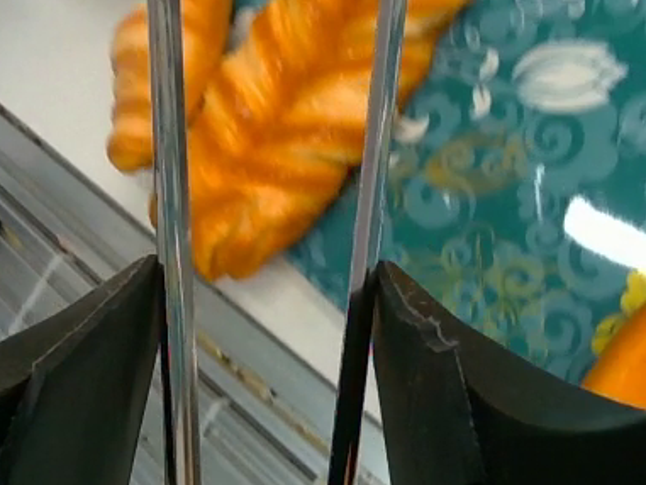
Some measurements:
**Depth of the loaf at (309, 109) from the viewer? Reply in plain English.**
Looking through the camera, the loaf at (309, 109) is about 317 mm away.

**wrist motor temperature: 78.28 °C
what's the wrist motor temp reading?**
78.28 °C

**Give the depth of point (497, 26) relative to the camera. Reply in plain English.**
Point (497, 26) has a depth from the camera of 329 mm.

**Between point (68, 348) and point (265, 51), how much farther out is the latter? Reply in plain English.**
The front-to-back separation from point (68, 348) back to point (265, 51) is 241 mm.

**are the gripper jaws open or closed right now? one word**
Open

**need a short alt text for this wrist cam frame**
A gripper with two fingers hovers over golden-brown twisted bread beside a teal patterned surface.

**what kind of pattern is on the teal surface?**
It has swirls and floral shapes in lighter blue, white and yellow-green.

**Depth of point (51, 180) minus depth of point (573, 165)? Reply in plain English.**
The front-to-back separation from point (573, 165) back to point (51, 180) is 138 mm.

